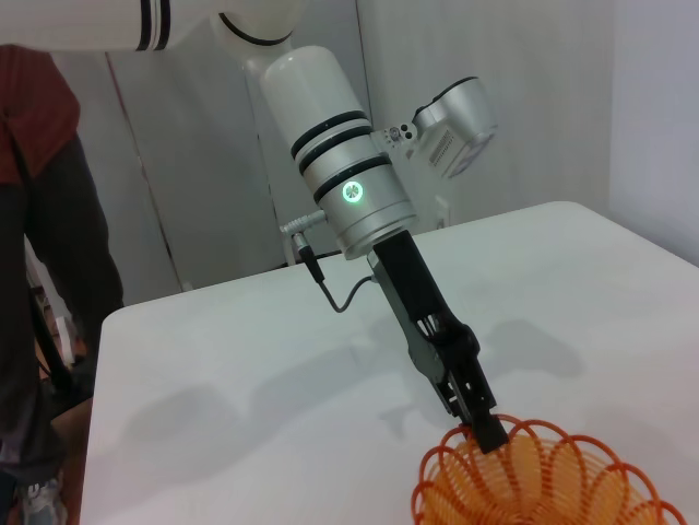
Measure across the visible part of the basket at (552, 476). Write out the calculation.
Actual size: about 13.1 cm
Opposite edges: (421, 470), (639, 470)
Apparent size = 639 - 421 = 218 px
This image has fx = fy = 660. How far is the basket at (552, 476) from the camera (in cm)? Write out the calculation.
Depth = focal length * actual size / apparent size = 660 * 13.1 / 218 = 39.7 cm
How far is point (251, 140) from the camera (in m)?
2.08
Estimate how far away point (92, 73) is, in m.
1.89
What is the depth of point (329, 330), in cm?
66.1
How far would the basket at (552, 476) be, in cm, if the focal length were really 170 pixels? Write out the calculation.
Depth = focal length * actual size / apparent size = 170 * 13.1 / 218 = 10.2 cm
